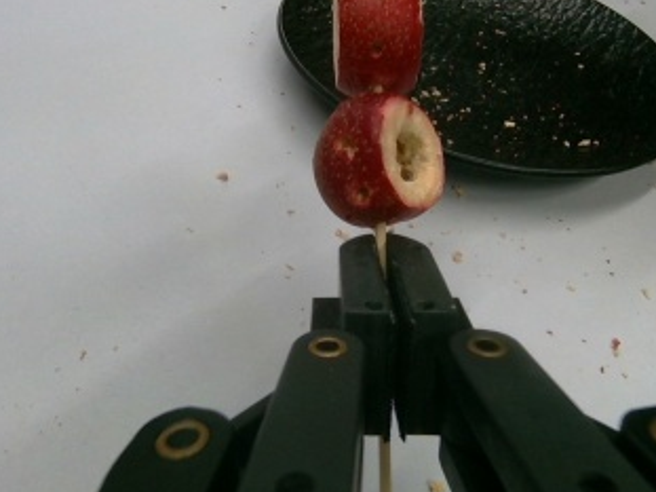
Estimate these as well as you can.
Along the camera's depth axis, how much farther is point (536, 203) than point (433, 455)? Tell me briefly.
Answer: It's 7.0cm deeper.
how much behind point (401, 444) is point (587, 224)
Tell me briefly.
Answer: 7.2cm farther.
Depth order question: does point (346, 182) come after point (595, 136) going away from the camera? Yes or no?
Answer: no
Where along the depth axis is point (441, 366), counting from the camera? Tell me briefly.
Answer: The camera is 7.3cm from point (441, 366).
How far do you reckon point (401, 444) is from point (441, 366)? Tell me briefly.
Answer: About 5.5cm, straight-line.
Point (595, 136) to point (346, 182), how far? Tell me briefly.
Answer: I get 17.2cm.
